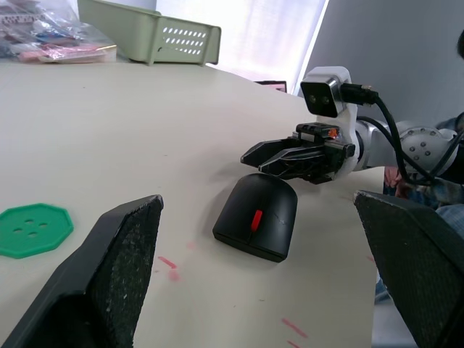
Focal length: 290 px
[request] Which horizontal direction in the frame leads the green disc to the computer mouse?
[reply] right
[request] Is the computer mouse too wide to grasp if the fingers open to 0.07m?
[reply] no
